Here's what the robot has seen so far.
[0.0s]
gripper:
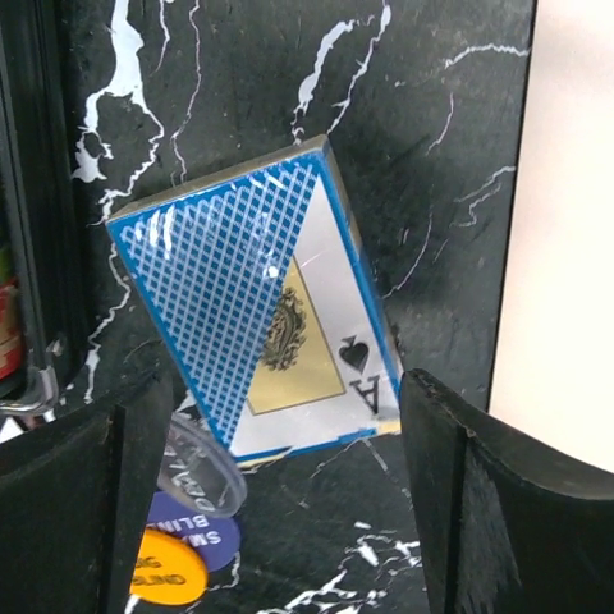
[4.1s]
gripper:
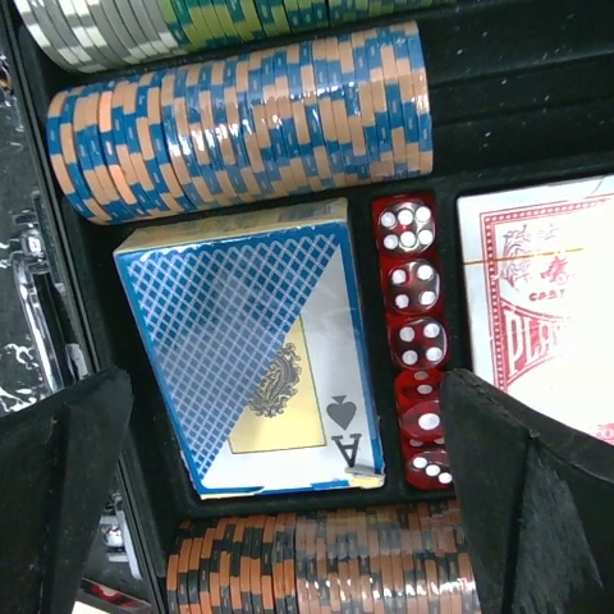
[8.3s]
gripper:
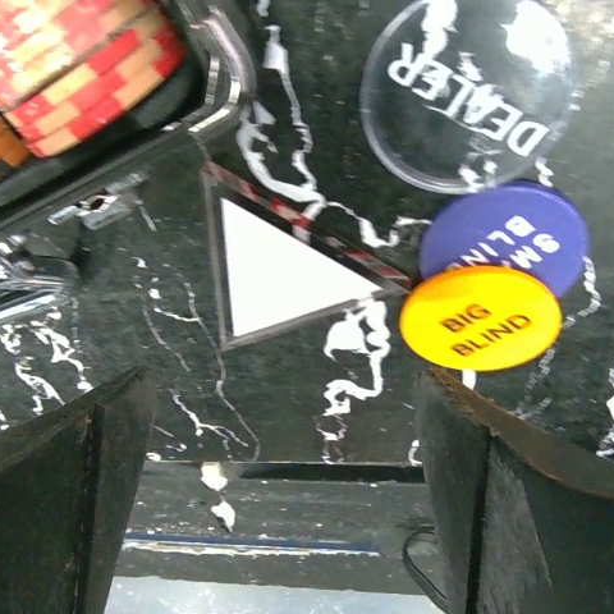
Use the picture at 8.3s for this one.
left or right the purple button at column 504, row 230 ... Right
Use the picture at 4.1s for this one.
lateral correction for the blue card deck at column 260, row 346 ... 0.7 cm left
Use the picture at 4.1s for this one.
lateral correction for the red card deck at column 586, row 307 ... Right
